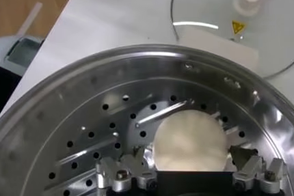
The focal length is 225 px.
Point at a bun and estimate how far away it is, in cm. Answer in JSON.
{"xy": [187, 143], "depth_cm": 20.7}
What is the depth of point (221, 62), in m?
0.19
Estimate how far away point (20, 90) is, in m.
0.41
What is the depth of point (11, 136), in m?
0.18
